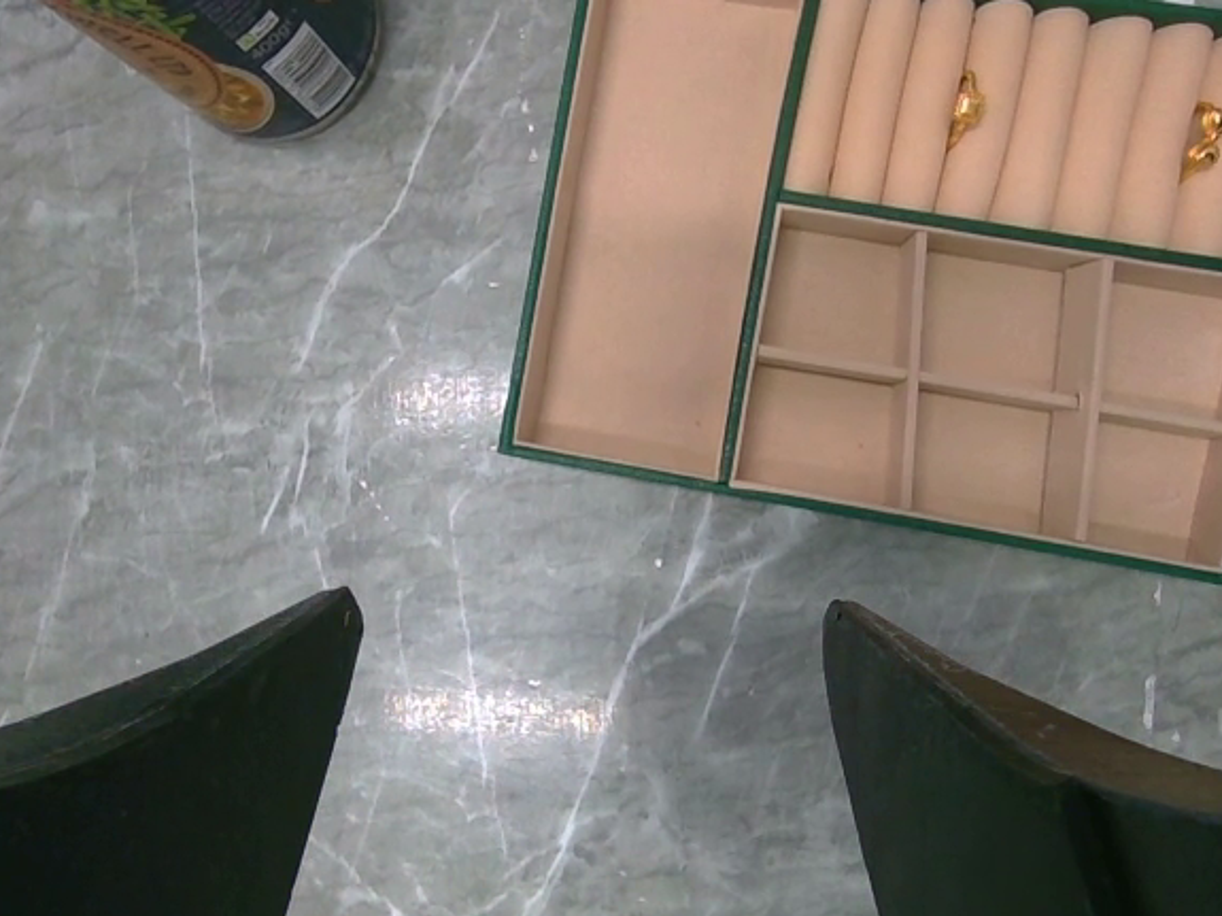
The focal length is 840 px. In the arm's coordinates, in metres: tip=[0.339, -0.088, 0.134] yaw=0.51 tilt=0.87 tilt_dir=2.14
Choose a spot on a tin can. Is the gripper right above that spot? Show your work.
Tin can: at (270, 69)
Spot straight below the gripper: (627, 565)
Gap right in the picture ≈ -0.099 m
Gap up in the picture ≈ 0.140 m
Picture right, in the arm's axes = (cos(yaw), sin(yaw)) = (cos(0.51), sin(0.51)) = (0.873, 0.488)
Picture up, in the arm's axes = (-sin(yaw), cos(yaw)) = (-0.488, 0.873)
Move = gap right * picture right + gap up * picture up = -0.099 * (0.873, 0.488) + 0.140 * (-0.488, 0.873) = (-0.155, 0.074) m
Goal = tip + move = (0.339, -0.088) + (-0.155, 0.074) = (0.184, -0.014) m
Length of the move = sqrt((-0.155)^2 + 0.074^2) = 0.172 m
Lined up (within 0.02 m)? 0.172 >= 0.02, so no
